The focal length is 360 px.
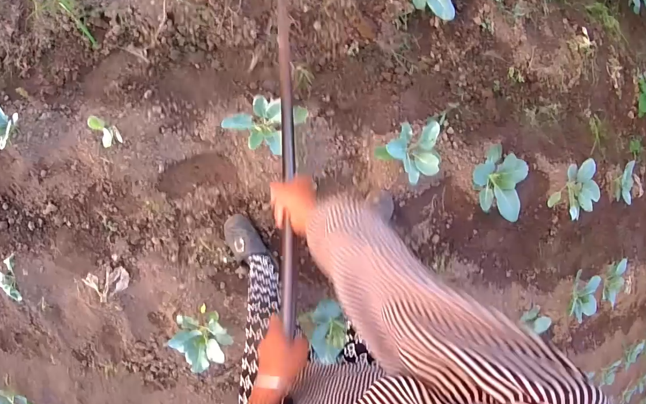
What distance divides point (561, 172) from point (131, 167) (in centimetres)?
164.2

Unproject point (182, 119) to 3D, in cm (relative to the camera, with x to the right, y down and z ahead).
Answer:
(-43.2, -25.8, 102.0)

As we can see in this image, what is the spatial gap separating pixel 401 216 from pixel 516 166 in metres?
0.448

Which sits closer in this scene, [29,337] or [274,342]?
[274,342]

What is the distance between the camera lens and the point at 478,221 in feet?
4.151

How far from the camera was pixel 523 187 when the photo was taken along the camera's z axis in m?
1.293

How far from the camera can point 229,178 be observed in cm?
108.7

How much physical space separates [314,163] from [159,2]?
72.9 centimetres

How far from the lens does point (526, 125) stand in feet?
4.118

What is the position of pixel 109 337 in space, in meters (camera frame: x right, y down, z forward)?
(-0.787, 0.554, 1.120)

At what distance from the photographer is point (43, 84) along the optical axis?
90.2cm

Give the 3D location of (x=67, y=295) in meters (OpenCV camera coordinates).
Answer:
(-0.919, 0.379, 1.038)

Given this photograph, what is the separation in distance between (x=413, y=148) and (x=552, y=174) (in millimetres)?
698

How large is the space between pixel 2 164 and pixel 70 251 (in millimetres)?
429

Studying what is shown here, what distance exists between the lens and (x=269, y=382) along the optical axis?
17.16 inches

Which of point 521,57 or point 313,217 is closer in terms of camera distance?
point 313,217

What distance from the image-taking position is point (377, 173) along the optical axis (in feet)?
3.706

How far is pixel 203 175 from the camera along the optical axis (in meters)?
1.069

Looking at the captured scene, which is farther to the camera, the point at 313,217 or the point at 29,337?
the point at 29,337

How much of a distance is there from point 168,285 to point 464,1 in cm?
149.0

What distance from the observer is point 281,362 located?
1.505 ft
